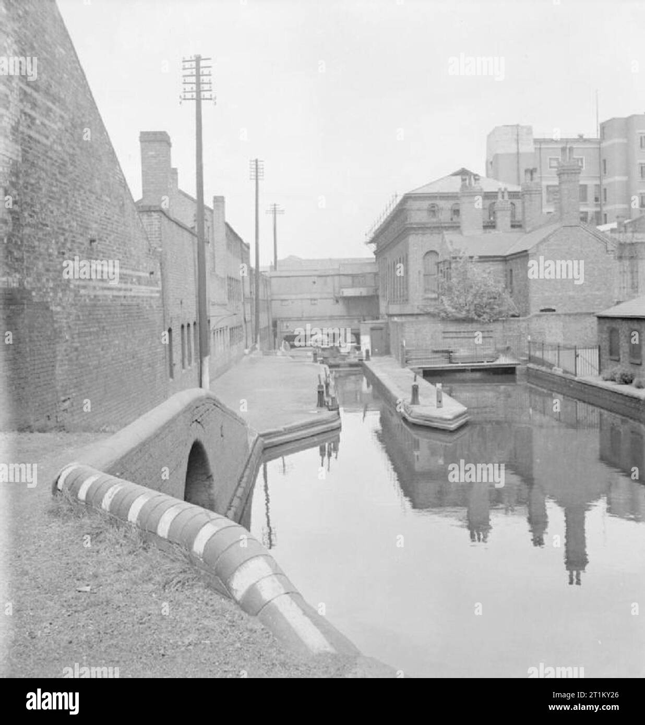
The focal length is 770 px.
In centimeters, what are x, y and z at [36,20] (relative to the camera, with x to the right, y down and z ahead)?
(-386, -461, 1038)

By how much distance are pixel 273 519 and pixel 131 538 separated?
8.36m

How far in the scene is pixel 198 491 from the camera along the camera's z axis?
42.7 feet

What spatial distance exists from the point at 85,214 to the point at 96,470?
6.21 metres

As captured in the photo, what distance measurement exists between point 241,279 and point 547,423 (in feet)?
88.3

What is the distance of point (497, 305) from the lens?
4094 centimetres

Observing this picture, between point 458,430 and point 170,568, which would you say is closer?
point 170,568

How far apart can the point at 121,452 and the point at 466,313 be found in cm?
3389

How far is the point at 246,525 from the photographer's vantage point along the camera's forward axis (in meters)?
14.3

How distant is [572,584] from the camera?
10797mm

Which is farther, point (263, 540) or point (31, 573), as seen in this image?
point (263, 540)

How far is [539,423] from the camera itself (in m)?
24.0

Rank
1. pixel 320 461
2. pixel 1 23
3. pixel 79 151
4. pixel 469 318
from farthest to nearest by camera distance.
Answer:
pixel 469 318, pixel 320 461, pixel 79 151, pixel 1 23

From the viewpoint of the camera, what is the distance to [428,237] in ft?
163

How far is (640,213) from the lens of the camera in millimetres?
60188

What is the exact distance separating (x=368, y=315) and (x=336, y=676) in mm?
63107

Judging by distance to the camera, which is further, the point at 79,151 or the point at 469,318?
the point at 469,318

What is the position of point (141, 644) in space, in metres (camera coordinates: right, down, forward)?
(-1.15, 1.78, 4.87)

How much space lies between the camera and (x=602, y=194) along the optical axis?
221ft

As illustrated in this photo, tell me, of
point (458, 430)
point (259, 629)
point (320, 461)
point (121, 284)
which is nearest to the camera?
point (259, 629)

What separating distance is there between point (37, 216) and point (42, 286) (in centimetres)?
91

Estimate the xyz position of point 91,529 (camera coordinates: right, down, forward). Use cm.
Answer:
(-193, 139, 643)

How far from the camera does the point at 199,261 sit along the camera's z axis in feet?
69.5
